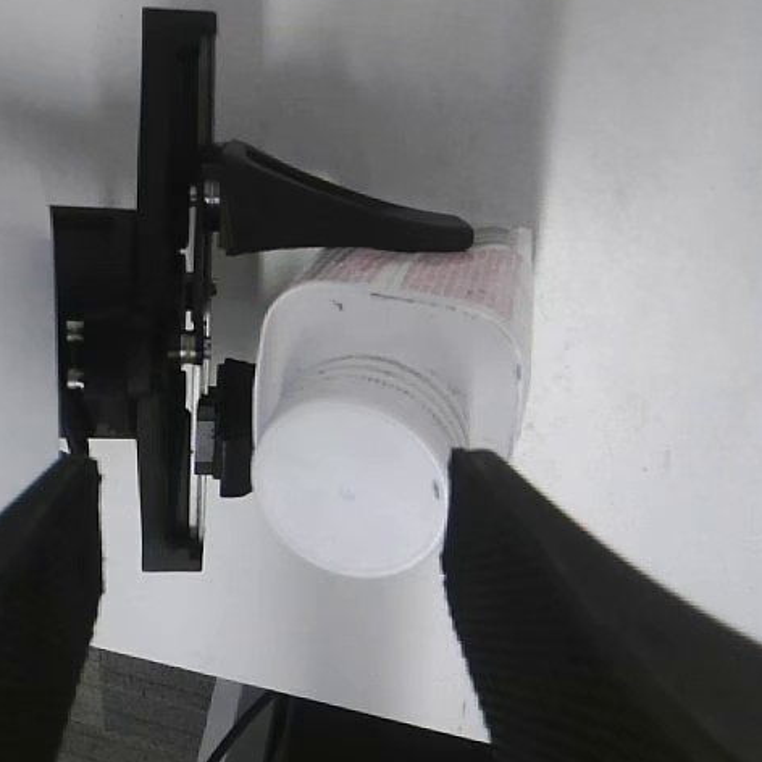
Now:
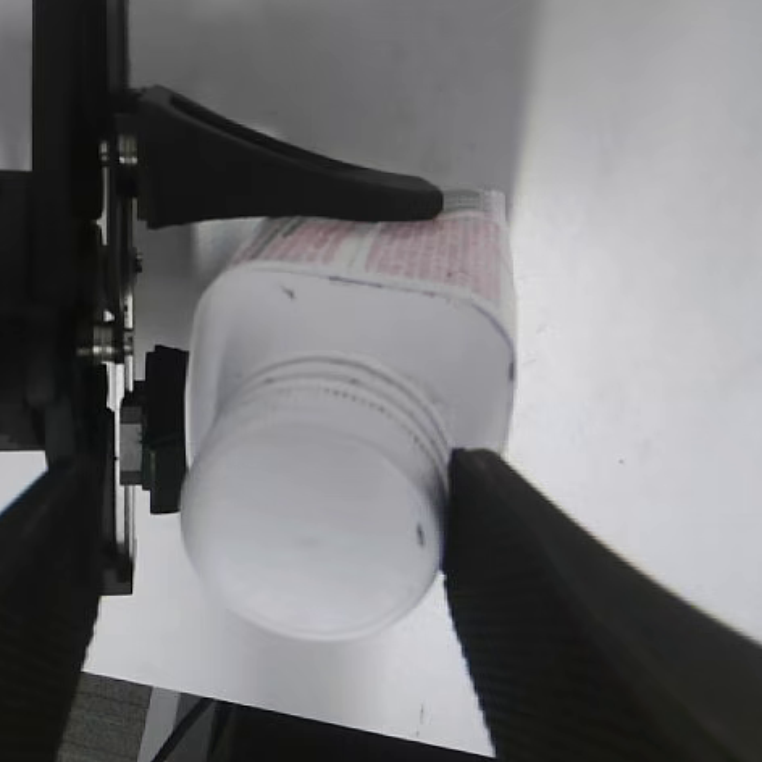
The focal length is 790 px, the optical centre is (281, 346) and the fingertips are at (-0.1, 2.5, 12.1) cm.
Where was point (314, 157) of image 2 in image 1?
[362, 198]
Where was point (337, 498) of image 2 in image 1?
[371, 459]
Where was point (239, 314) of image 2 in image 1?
[299, 321]
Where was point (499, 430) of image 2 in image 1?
[509, 418]
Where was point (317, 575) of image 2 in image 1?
[356, 517]
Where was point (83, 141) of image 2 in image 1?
[176, 185]
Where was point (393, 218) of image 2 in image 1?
[429, 250]
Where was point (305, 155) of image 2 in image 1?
[355, 196]
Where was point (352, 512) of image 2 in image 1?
[383, 471]
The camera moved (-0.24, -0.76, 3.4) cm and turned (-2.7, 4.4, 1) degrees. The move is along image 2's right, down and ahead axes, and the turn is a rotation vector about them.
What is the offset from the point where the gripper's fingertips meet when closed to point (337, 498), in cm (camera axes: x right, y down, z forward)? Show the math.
Match in image 1: (371, 459)
Lens distortion: small
Corrected for the turn = (371, 459) rotated by (2.7, -4.4, -1) degrees = (311, 420)
Disparity in y = 420 - 498 = -78 px
Pixels from centre = 420 - 346 = 74 px
Depth = (focal length * move down - pixels from centre * move ahead) / disparity = (790 * (-0.76) - 74 * 3.4) / (-78) = (-600.4 - 251.6) / (-78) = -852 / (-78) = 10.9 cm
Right of the camera = (x - centre x) * depth / focal length = (337 - 281) * 10.9 / 790 = 0.8 cm
Down from the camera = (y - centre y) * depth / focal length = (498 - 346) * 10.9 / 790 = 2.1 cm
Offset = (right, down, depth) - fingertips = (0.8, 2.1, 10.9) - (-0.1, 2.5, 12.1) = (0.9, -0.4, -1.2) cm
Would closing now pinch that exact spot? yes
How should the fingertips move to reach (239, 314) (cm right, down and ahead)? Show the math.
Match in image 1: (299, 321)
Lens distortion: small
Corrected for the turn = (299, 321) rotated by (2.7, -4.4, -1) degrees = (237, 284)
Disparity in y = 284 - 314 = -30 px
Pixels from centre = 284 - 346 = -62 px
Depth = (focal length * move down - pixels from centre * move ahead) / disparity = (790 * (-0.76) - (-62) * 3.4) / (-30) = (-600.4 - (-210.8)) / (-30) = -389.6 / (-30) = 13.0 cm
Right of the camera = (x - centre x) * depth / focal length = (239 - 281) * 13.0 / 790 = -0.7 cm
Down from the camera = (y - centre y) * depth / focal length = (314 - 346) * 13.0 / 790 = -0.5 cm
Offset = (right, down, depth) - fingertips = (-0.7, -0.5, 13.0) - (-0.1, 2.5, 12.1) = (-0.6, -3.0, 0.9) cm
Would closing now pinch that exact spot? no
